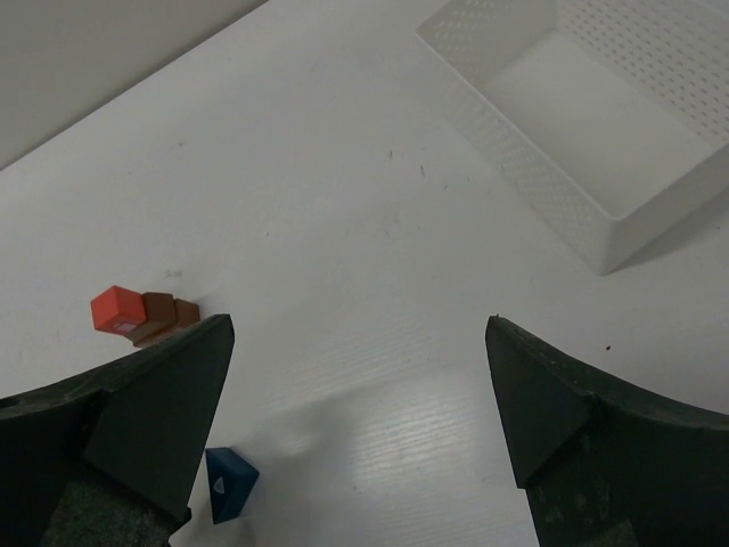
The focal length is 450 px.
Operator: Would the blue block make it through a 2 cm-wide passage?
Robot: No.
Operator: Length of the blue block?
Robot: 5.1 cm.
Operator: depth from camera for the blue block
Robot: 34.9 cm.
